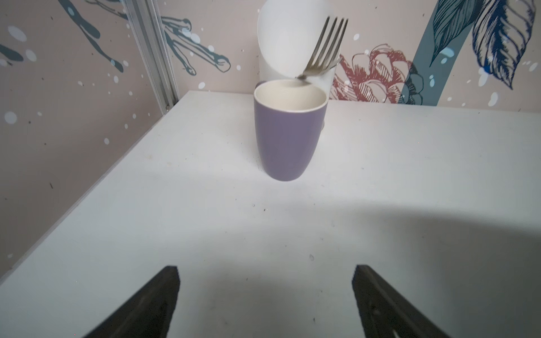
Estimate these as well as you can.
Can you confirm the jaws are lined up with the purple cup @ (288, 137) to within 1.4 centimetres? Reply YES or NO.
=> NO
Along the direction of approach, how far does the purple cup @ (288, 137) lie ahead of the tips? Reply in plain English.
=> In the gripper's forward direction, the gap from the tips to the purple cup @ (288, 137) measures 129 millimetres.
